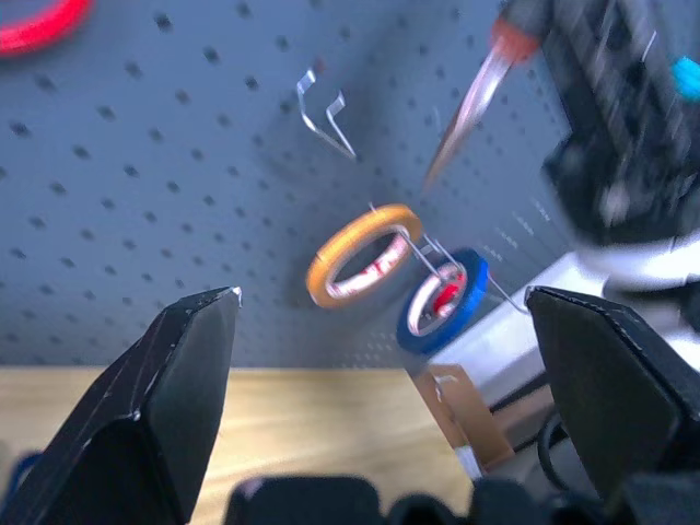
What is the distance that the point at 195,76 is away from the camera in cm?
20.7

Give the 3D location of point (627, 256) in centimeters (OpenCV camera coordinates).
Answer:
(9.8, -0.3, 15.1)

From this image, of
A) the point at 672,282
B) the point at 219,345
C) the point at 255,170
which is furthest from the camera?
the point at 255,170

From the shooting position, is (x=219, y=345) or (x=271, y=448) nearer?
(x=219, y=345)

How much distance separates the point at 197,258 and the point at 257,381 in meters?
0.19

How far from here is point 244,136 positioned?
0.798ft

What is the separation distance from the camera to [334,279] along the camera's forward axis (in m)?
0.35

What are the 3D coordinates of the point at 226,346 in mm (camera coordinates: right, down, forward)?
(-28, 19, 98)

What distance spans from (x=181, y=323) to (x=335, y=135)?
218 mm

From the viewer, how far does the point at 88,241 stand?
0.25m

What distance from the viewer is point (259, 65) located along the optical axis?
21.6cm

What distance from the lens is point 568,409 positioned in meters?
0.09

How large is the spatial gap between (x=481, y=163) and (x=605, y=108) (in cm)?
25.4

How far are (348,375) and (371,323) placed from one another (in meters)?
0.10

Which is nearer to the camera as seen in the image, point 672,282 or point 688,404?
point 688,404

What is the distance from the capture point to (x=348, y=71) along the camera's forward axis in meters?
0.24

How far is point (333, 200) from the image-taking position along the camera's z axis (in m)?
0.32

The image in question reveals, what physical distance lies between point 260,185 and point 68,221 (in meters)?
0.11

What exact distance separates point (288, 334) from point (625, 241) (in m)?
0.33

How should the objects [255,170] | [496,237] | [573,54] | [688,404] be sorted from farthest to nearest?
1. [496,237]
2. [255,170]
3. [573,54]
4. [688,404]

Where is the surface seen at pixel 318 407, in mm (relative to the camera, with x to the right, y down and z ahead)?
(-34, 158, 475)

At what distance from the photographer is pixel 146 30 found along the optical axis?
184 millimetres

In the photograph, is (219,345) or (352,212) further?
(352,212)
